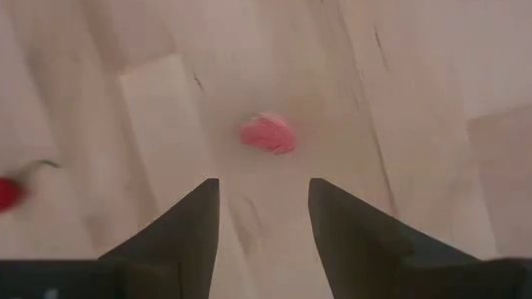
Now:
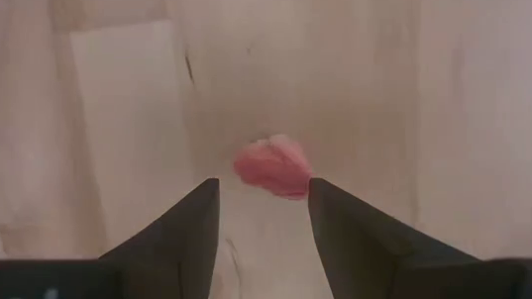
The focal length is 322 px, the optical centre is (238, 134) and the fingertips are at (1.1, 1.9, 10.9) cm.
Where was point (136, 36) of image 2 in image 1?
[159, 67]
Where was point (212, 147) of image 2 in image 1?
[220, 128]
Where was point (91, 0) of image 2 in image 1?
[128, 49]
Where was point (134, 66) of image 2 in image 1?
[161, 88]
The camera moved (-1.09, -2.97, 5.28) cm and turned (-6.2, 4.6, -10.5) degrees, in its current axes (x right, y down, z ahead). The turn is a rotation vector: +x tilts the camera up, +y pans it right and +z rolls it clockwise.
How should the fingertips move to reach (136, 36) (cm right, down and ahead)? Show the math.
In image 1: (159, 67)
Lens distortion: small
With the camera's turn undone = (159, 67) rotated by (6.2, -4.6, 10.5) degrees = (146, 11)
Parallax in y = 11 - 36 = -25 px
Pixels from centre = 11 - 134 = -123 px
Depth = (focal length * move down - pixels from centre * move ahead) / parallax = (322 * (-2.97) - (-123) * 5.28) / (-25) = (-956.34 - (-649.44)) / (-25) = -306.9 / (-25) = 12.3 cm
Right of the camera = (x - centre x) * depth / focal length = (136 - 238) * 12.3 / 322 = -3.9 cm
Down from the camera = (y - centre y) * depth / focal length = (36 - 134) * 12.3 / 322 = -3.7 cm
From the fingertips = (right, down, depth) - fingertips = (-3.9, -3.7, 12.3) - (1.1, 1.9, 10.9) = (-5.0, -5.6, 1.4) cm
If I closed now, would that point be between the fingertips? no
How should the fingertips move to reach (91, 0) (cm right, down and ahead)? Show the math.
In image 1: (128, 49)
Lens distortion: small
With the camera's turn undone = (128, 49) rotated by (6.2, -4.6, 10.5) degrees = (115, -15)
Parallax in x = 115 - 91 = 24 px
Pixels from centre = 115 - 238 = -123 px
Depth = (focal length * move right - pixels from centre * move ahead) / parallax = (322 * (-1.09) - (-123) * 5.28) / 24 = (-350.98 - (-649.44)) / 24 = 298.46 / 24 = 12.4 cm
Right of the camera = (x - centre x) * depth / focal length = (91 - 238) * 12.4 / 322 = -5.7 cm
Down from the camera = (y - centre y) * depth / focal length = (0 - 134) * 12.4 / 322 = -5.2 cm
From the fingertips = (right, down, depth) - fingertips = (-5.7, -5.2, 12.4) - (1.1, 1.9, 10.9) = (-6.8, -7.1, 1.5) cm
If I closed now, would that point be between the fingertips? no
